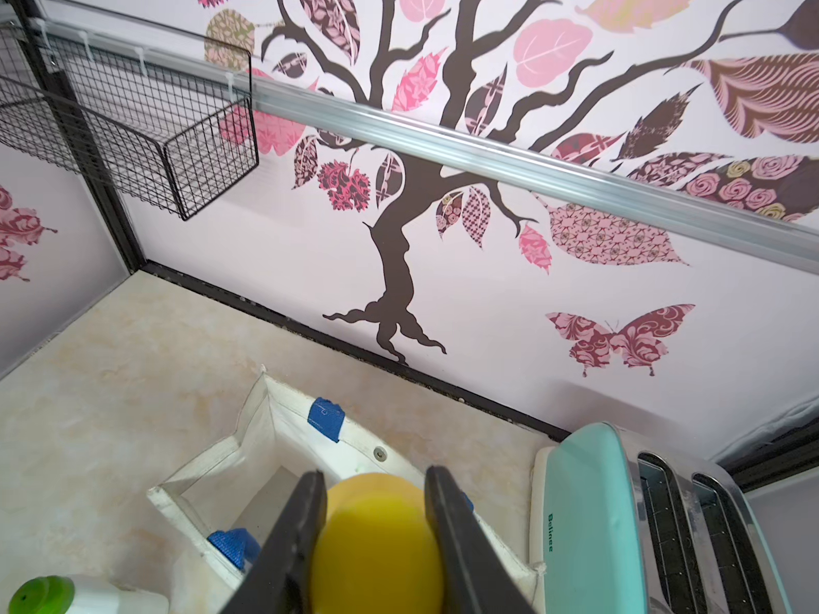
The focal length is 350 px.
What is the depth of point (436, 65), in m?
0.38
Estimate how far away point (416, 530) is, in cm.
7.6
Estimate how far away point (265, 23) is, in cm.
40.7
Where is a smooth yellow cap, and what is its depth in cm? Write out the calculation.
Location: (377, 569)
Edges: (316, 543), (436, 543)
Size in the image = 436 − 316 = 120 px
True size ≈ 2.6 cm
Distance from the camera = focal length × true size ÷ size in the image = 350 × 2.6 ÷ 120 = 7.6 cm
